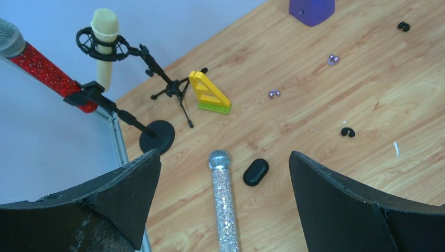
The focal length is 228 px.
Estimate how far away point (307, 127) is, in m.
0.517
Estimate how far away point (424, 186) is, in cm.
39.9
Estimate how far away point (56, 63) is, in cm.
61.8
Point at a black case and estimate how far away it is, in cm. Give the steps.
Location: (255, 171)
Edge pixels: (246, 184), (265, 160)
Apparent size = √((265 - 246)² + (184 - 160)²) = 31 px
Actual size ≈ 6.7 cm
Distance from the camera = focal length × actual size / apparent size = 228 × 6.7 / 31 = 49.3 cm
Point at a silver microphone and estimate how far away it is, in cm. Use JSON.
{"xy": [225, 202], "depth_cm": 46.9}
